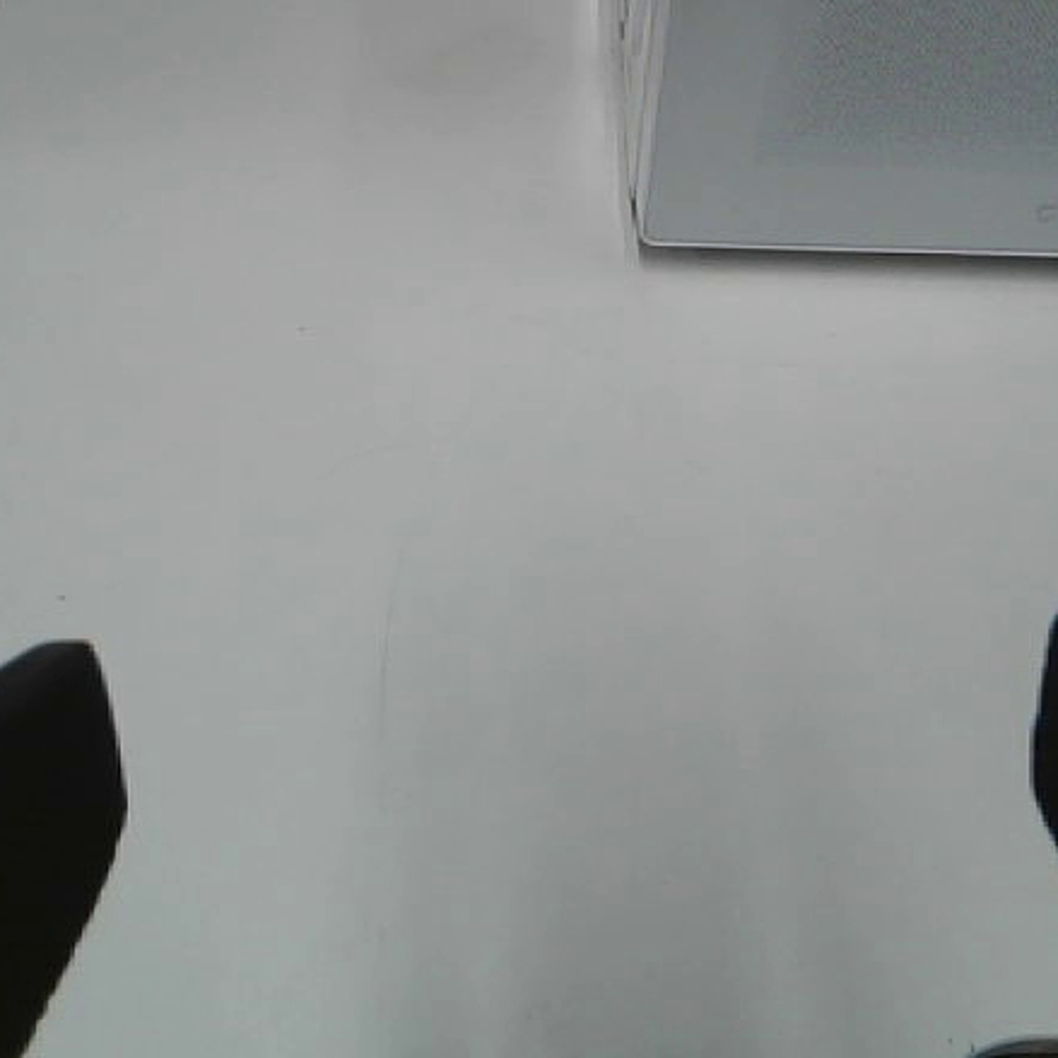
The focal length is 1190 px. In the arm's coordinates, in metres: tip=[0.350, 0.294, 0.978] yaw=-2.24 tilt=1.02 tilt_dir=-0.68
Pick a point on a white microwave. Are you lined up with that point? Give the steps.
White microwave: at (972, 107)
Going straight down, the gripper lands: below the picture
Offset right in the picture ≈ 0.160 m
Offset up in the picture ≈ 0.350 m
Picture right, in the arm's axes = (cos(yaw), sin(yaw)) = (cos(-2.24), sin(-2.24)) = (-0.620, -0.784)
Picture up, in the arm's axes = (-sin(yaw), cos(yaw)) = (0.784, -0.620)
Move = offset right × picture right + offset up × picture up = 0.160 × (-0.620, -0.784) + 0.350 × (0.784, -0.620) = (0.175, -0.342) m
New position = tip + move = (0.350, 0.294) + (0.175, -0.342) = (0.525, -0.048) m
Distance to move = √(0.175² + (-0.342)²) = 0.384 m
Lined up (within 0.02 m)? 0.384 ≥ 0.02, so no
